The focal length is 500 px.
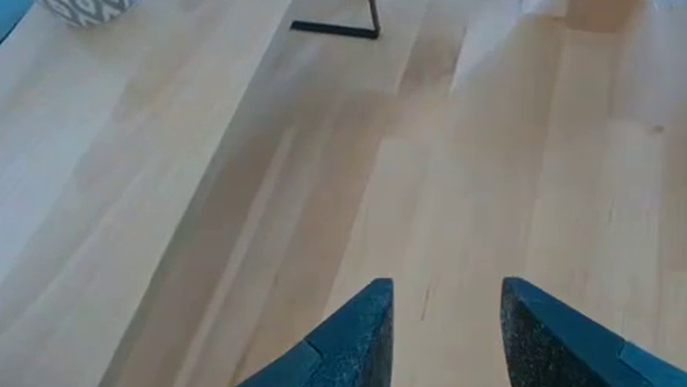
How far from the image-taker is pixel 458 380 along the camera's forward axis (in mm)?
337

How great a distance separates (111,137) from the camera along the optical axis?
311mm

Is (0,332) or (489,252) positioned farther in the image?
(489,252)

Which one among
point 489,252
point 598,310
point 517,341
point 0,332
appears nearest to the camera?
point 517,341

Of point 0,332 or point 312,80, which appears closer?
point 0,332

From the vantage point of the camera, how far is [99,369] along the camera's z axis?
24.1 cm

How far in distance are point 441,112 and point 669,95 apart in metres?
0.199

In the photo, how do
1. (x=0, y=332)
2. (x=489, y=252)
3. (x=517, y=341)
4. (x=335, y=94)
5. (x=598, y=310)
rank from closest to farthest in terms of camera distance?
(x=517, y=341)
(x=0, y=332)
(x=598, y=310)
(x=489, y=252)
(x=335, y=94)

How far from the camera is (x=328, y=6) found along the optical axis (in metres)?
0.547

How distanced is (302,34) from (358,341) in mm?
501

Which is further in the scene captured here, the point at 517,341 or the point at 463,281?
the point at 463,281

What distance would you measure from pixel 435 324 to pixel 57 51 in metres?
0.323

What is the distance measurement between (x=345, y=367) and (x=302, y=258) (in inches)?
13.65

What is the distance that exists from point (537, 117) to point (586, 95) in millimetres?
50

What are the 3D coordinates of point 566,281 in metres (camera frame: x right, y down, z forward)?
(0.166, 0.066, 0.352)

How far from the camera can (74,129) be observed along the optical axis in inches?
12.63

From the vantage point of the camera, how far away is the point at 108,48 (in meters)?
0.352

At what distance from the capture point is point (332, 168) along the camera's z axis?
44.5cm

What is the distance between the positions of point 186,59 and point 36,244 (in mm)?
138

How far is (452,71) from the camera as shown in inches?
18.45

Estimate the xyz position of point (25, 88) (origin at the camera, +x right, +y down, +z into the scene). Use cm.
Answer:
(-20.4, -6.8, 34.8)

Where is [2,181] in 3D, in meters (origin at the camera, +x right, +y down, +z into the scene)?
(-0.197, -0.006, 0.312)

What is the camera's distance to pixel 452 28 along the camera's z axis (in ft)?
1.623
